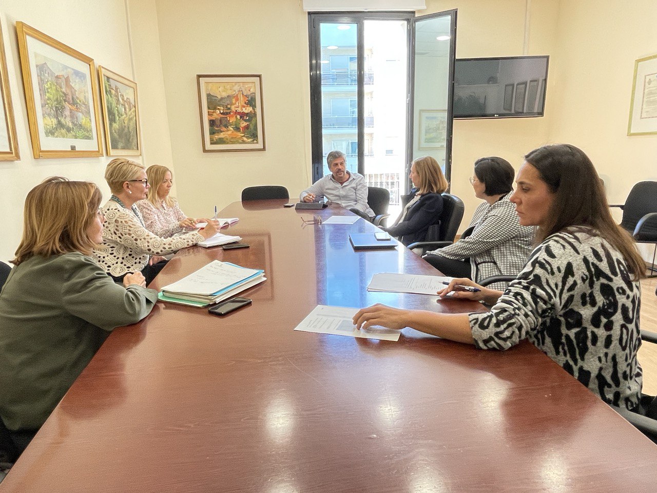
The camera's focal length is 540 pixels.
Next, the distance between the smartphone at pixel (229, 305) and the printed document at pixel (342, 323). [m] A rough figure will do. Digits only.

0.4

what is distance of the smartphone at pixel (229, 305) to the camera
[m] A rough figure will do. Digits only.

1.7

What's the depth to the surface at (52, 390) (m)? A rough figure will do. Digits only.

1.5

Looking at this photo, what's the depth of the woman in patterned white blouse at pixel (556, 283) (m)? A rough figure will do. Digits only.

1.4

